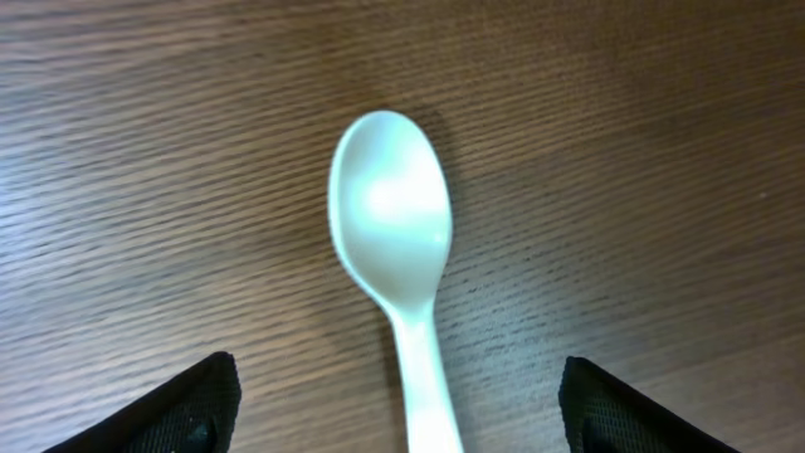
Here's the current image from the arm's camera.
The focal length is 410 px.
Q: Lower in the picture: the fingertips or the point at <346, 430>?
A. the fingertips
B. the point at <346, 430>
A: B
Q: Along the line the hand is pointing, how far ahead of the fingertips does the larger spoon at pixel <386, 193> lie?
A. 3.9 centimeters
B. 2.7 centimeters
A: B
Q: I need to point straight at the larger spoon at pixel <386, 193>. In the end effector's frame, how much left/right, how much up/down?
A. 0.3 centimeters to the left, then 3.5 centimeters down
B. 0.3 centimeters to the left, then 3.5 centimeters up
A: B
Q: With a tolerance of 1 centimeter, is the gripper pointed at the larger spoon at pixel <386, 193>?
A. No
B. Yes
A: A
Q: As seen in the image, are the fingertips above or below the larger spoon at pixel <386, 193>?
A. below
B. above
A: A
